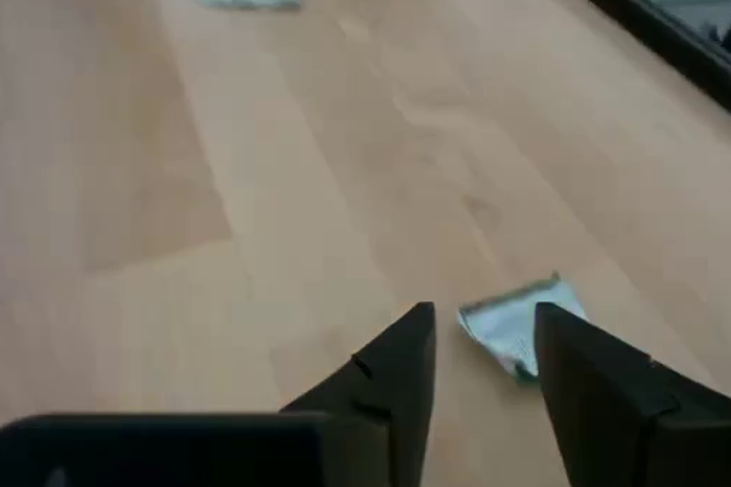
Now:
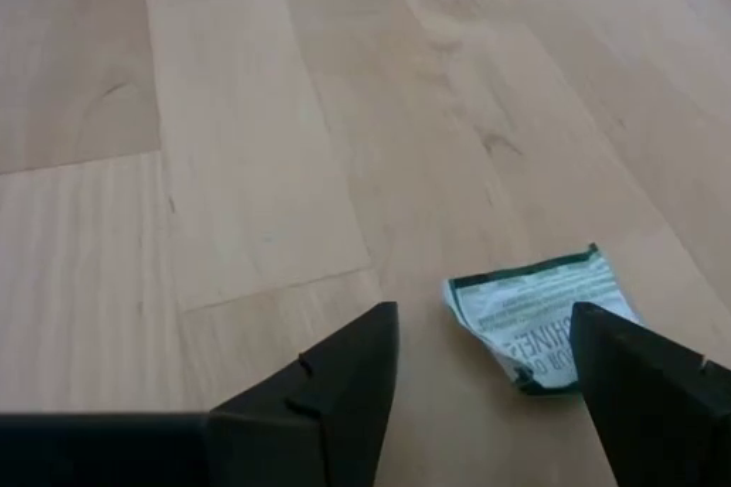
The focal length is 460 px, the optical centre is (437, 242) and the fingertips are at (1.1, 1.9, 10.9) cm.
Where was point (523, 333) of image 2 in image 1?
[515, 340]
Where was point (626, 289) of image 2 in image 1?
[584, 302]
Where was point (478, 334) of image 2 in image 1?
[483, 344]
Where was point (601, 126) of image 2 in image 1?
[554, 188]
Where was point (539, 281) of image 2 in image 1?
[521, 301]
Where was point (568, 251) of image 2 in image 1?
[538, 277]
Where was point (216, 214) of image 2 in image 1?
[279, 279]
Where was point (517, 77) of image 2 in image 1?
[486, 152]
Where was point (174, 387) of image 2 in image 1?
[276, 402]
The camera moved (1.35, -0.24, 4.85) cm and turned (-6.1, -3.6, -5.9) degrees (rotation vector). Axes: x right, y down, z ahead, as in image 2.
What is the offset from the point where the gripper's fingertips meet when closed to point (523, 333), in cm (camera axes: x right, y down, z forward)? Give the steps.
In image 1: (515, 340)
Lens distortion: small
Corrected for the turn = (515, 340) rotated by (6.1, 3.6, 5.9) degrees = (535, 300)
Disparity in y = 300 - 333 = -33 px
Pixels from centre = 300 - 242 = 58 px
Depth = (focal length · move down - pixels from centre · move ahead) / disparity = (460 · (-0.24) - 58 · 4.85) / (-33) = (-110.4 - 281.3) / (-33) = -391.7 / (-33) = 11.9 cm
Right of the camera = (x - centre x) · depth / focal length = (523 - 437) · 11.9 / 460 = 2.2 cm
Down from the camera = (y - centre y) · depth / focal length = (333 - 242) · 11.9 / 460 = 2.4 cm
Offset = (right, down, depth) - fingertips = (2.2, 2.4, 11.9) - (1.1, 1.9, 10.9) = (1.1, 0.5, 1.0) cm
Between the fingers? maybe
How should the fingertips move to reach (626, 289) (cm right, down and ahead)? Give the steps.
In image 1: (584, 302)
Lens distortion: small
Corrected for the turn = (584, 302) rotated by (6.1, 3.6, 5.9) degrees = (610, 270)
Disparity in y = 270 - 289 = -19 px
Pixels from centre = 270 - 242 = 28 px
Depth = (focal length · move down - pixels from centre · move ahead) / disparity = (460 · (-0.24) - 28 · 4.85) / (-19) = (-110.4 - 135.8) / (-19) = -246.2 / (-19) = 13.0 cm
Right of the camera = (x - centre x) · depth / focal length = (626 - 437) · 13.0 / 460 = 5.3 cm
Down from the camera = (y - centre y) · depth / focal length = (289 - 242) · 13.0 / 460 = 1.3 cm
Offset = (right, down, depth) - fingertips = (5.3, 1.3, 13.0) - (1.1, 1.9, 10.9) = (4.2, -0.6, 2.1) cm
Between the fingers? no
